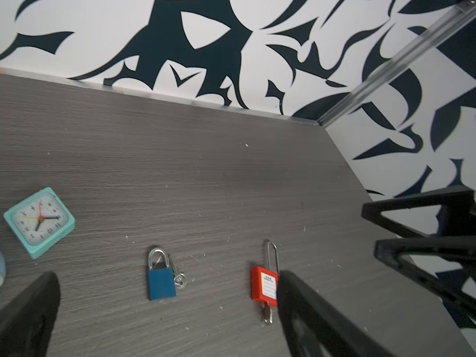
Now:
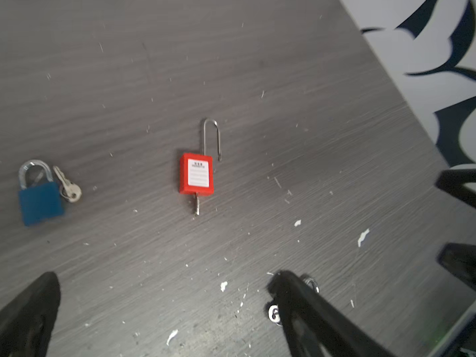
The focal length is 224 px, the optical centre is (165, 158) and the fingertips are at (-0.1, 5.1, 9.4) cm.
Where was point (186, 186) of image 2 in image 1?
[261, 295]
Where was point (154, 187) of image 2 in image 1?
[233, 289]
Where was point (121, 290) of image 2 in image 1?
out of view
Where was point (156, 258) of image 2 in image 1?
[236, 356]
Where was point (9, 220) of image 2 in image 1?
[136, 292]
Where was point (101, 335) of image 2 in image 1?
out of view
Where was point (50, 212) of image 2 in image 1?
[167, 293]
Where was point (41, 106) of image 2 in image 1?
[160, 206]
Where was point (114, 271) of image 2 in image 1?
out of view
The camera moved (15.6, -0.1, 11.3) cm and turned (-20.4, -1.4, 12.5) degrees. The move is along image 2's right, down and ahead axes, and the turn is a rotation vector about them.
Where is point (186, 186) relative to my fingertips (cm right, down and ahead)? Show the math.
In image 1: (261, 295)
Lens distortion: small
With the camera's turn undone = (261, 295) rotated by (20.4, 1.4, -12.5) degrees = (272, 182)
Parallax in x = 272 - 186 = 86 px
Pixels from centre = 272 - 165 = 107 px
Depth = (focal length * move right - pixels from centre * move ahead) / parallax = (224 * 15.6 - 107 * 11.3) / 86 = (3494.4 - 1209.1) / 86 = 2285.3 / 86 = 26.6 cm
Right of the camera ~ 2.5 cm
Down from the camera ~ 3.1 cm
From the fingertips = (right, down, depth) - fingertips = (2.5, 3.1, 26.6) - (-0.1, 5.1, 9.4) = (2.6, -2.0, 17.2) cm
Between the fingers? no
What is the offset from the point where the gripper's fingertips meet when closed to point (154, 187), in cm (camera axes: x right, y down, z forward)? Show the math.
In image 1: (233, 289)
Lens distortion: small
With the camera's turn undone = (233, 289) rotated by (20.4, 1.4, -12.5) degrees = (247, 183)
Parallax in x = 247 - 154 = 93 px
Pixels from centre = 247 - 165 = 82 px
Depth = (focal length * move right - pixels from centre * move ahead) / parallax = (224 * 15.6 - 82 * 11.3) / 93 = (3494.4 - 926.6) / 93 = 2567.8 / 93 = 27.6 cm
Right of the camera ~ -1.3 cm
Down from the camera ~ 3.3 cm
From the fingertips = (right, down, depth) - fingertips = (-1.3, 3.3, 27.6) - (-0.1, 5.1, 9.4) = (-1.2, -1.8, 18.2) cm
Between the fingers? no
